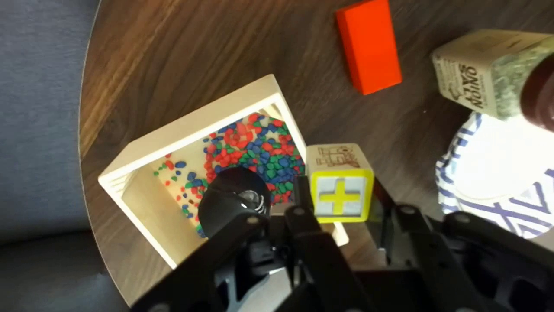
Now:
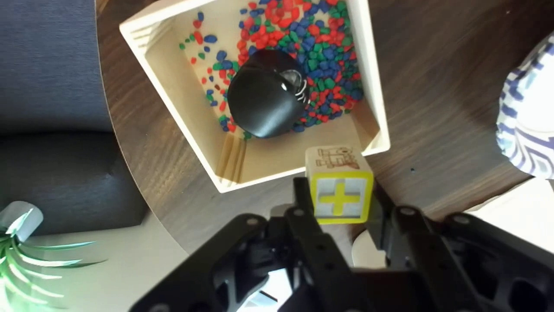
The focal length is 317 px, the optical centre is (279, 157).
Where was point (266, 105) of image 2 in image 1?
hidden
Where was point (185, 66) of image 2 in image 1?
[160, 189]
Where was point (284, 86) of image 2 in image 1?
[243, 205]
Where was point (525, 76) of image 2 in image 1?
[449, 164]
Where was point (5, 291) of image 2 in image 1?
out of view
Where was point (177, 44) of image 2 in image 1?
[151, 173]
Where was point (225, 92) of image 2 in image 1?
[198, 206]
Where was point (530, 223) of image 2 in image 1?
hidden
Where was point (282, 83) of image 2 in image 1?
[241, 203]
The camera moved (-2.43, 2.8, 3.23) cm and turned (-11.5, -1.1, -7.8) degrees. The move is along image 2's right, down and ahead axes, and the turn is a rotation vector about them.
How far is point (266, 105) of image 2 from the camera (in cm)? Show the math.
Match in image 1: hidden, so can't triangulate
Estimated depth ≈ 20.1 cm
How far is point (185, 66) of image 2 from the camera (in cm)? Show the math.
Match in image 1: (160, 189)
Lens distortion: small
With the camera's turn undone = (160, 189) rotated by (11.5, 1.1, 7.8) degrees = (167, 109)
Shift in y = 109 - 66 = 43 px
Pixels from centre = 109 - 157 = -48 px
Depth = (focal length * move down - pixels from centre * move ahead) / shift = (317 * 2.8 - (-48) * 3.23) / 43 = (887.6 - (-155.04)) / 43 = 1042.64 / 43 = 24.2 cm
